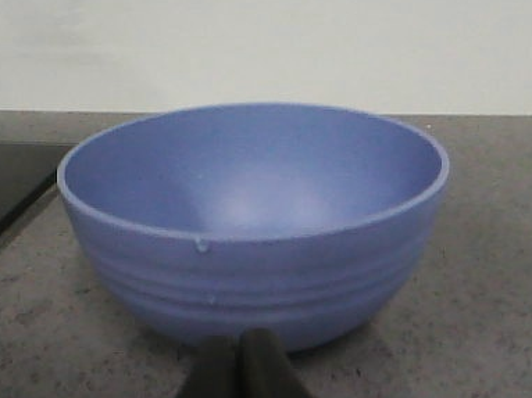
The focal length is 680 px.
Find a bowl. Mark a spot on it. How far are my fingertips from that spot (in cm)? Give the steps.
Where the fingertips would meet: at (244, 383), depth: about 11.7 cm
Bowl: at (279, 217), depth: about 33.8 cm
Ahead = object depth - fingertip depth = 33.8 - 11.7 = 22.1 cm
Right of the fingertips: about 1.9 cm
Down from the fingertips: about -2.3 cm
Straight-line distance = sqrt(ahead^2 + right^2 + down^2) = sqrt(22.1^2 + 1.9^2 + (-2.3)^2) = 22.3 cm
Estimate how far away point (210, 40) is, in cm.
54.5
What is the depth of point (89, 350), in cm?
27.3
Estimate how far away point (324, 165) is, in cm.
32.4
